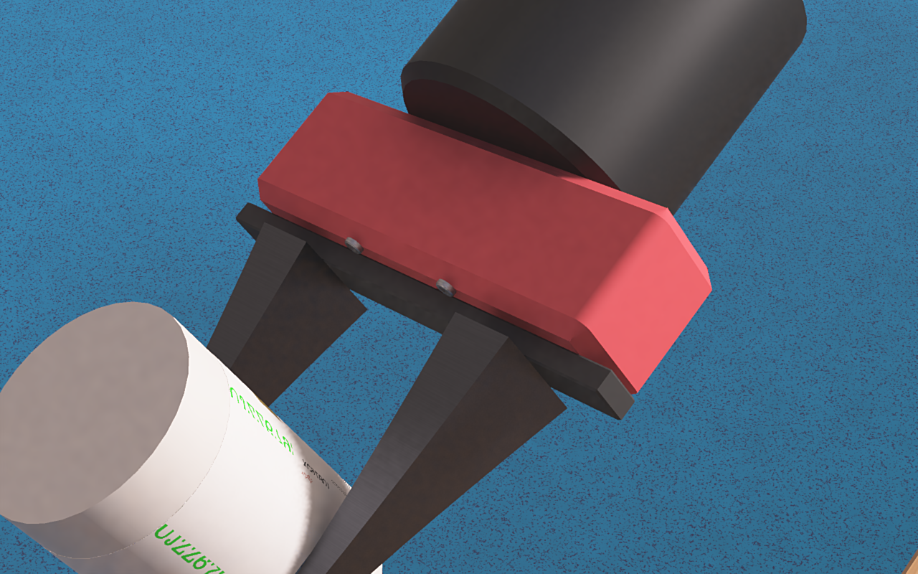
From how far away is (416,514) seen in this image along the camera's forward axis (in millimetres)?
403

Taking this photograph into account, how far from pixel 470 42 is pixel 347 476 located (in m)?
1.800

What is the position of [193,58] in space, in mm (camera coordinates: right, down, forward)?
(-429, -368, 2968)

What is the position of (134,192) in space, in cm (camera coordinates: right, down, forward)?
(-46.8, -13.6, 265.3)

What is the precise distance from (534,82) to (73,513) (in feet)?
0.456

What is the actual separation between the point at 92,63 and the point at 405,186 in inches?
101.81

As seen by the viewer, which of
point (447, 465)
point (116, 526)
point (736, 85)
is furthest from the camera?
point (736, 85)

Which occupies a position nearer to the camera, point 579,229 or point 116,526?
point 116,526

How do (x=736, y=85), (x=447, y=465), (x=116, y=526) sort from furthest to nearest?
(x=736, y=85)
(x=447, y=465)
(x=116, y=526)

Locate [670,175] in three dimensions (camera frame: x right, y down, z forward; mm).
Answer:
(49, -26, 428)

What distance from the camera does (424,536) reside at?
2.121 meters

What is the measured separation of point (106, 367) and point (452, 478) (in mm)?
79

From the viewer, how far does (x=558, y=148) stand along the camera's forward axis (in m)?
0.414

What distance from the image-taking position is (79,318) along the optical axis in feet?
1.314

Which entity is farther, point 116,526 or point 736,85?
point 736,85

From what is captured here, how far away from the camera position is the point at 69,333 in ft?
1.310

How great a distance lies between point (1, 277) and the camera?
8.121ft

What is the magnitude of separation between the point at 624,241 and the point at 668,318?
0.88 inches

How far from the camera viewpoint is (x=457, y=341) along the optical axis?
403mm

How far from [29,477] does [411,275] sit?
10.4 cm

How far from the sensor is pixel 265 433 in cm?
39.4

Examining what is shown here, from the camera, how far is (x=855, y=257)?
2614 mm
